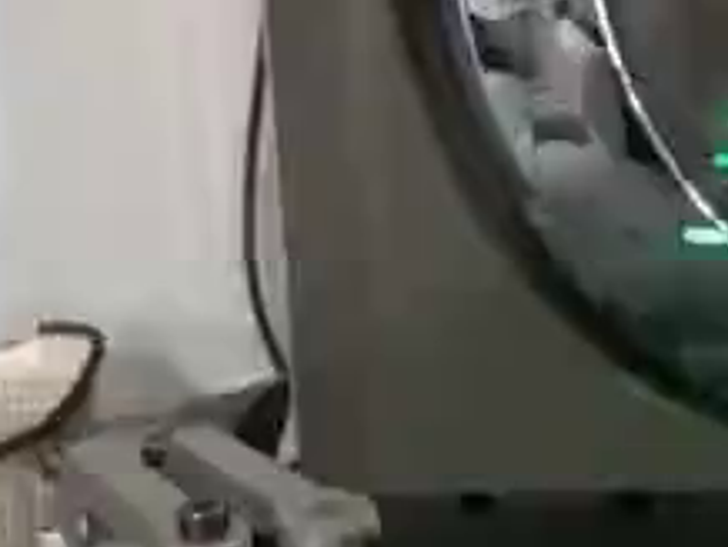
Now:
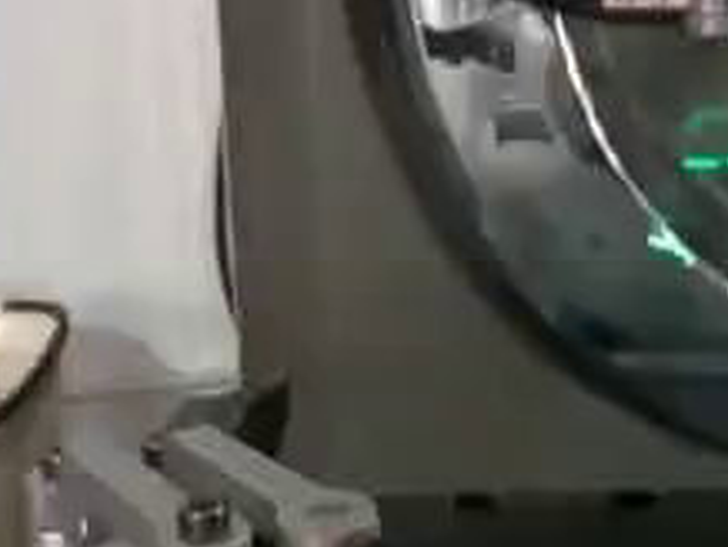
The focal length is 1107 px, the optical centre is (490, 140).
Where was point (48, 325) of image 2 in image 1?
[83, 347]
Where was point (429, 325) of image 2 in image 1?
[475, 320]
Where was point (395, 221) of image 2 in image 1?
[441, 219]
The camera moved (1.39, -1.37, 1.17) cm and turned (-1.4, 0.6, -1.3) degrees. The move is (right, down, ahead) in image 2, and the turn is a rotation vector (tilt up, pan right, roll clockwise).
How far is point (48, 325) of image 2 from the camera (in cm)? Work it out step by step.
Match in image 1: (83, 347)
Lens distortion: small
Without the rotation = (83, 347) rotated by (1.4, -0.6, 1.3) degrees = (67, 310)
Shift in x = 67 - 48 = 19 px
Pixels from centre = 67 - 490 = -423 px
Depth = (focal length * move right - pixels from centre * move ahead) / shift = (1107 * 1.39 - (-423) * 1.17) / 19 = (1538.73 - (-494.91)) / 19 = 2033.64 / 19 = 107.0 cm
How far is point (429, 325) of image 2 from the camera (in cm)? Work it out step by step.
Match in image 1: (475, 320)
Lens distortion: small
Without the rotation = (475, 320) rotated by (1.4, -0.6, 1.3) degrees = (460, 292)
Shift in y = 292 - 325 = -33 px
Pixels from centre = 292 - 140 = 152 px
Depth = (focal length * move down - pixels from centre * move ahead) / shift = (1107 * (-1.37) - 152 * 1.17) / (-33) = (-1516.59 - 177.84) / (-33) = -1694.43 / (-33) = 51.3 cm
